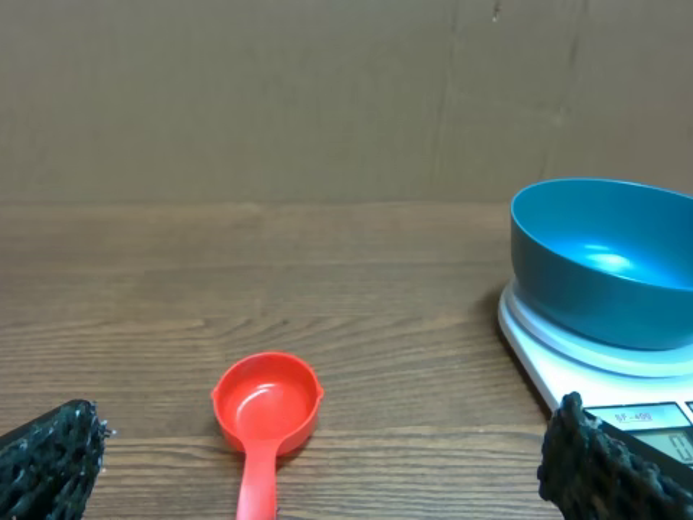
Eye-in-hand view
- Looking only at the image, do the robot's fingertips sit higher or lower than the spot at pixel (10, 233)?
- The robot's fingertips are lower in the image.
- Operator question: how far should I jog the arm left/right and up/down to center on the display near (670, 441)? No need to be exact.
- Correction is 20 centimetres to the right and 14 centimetres down.
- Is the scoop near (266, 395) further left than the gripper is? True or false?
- True.
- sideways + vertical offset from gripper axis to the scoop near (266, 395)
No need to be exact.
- The in-plane displacement from the gripper axis to the scoop near (266, 395) amounts to 4 centimetres to the left and 15 centimetres down.
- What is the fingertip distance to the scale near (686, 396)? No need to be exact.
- Distance is 31 centimetres.
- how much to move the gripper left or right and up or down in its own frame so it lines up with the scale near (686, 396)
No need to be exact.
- The alignment correction needed for the scale near (686, 396) in gripper coordinates is 23 centimetres to the right and 14 centimetres down.
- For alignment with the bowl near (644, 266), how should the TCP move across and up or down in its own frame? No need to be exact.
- Aligning the claw with the bowl near (644, 266) in gripper coordinates takes 26 centimetres to the right and 10 centimetres down.
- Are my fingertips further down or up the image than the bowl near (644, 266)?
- In the image, the fingertips appear further down.
